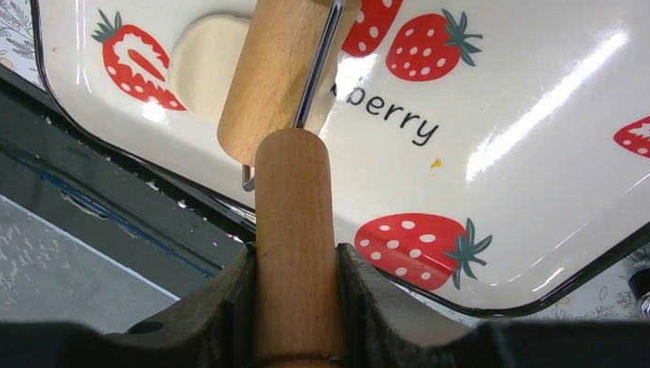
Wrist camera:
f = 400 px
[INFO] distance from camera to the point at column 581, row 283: 253 millimetres
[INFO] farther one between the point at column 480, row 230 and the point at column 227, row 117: The point at column 480, row 230
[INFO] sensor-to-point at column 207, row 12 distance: 210 millimetres
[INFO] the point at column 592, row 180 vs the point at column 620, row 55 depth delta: 37 millimetres
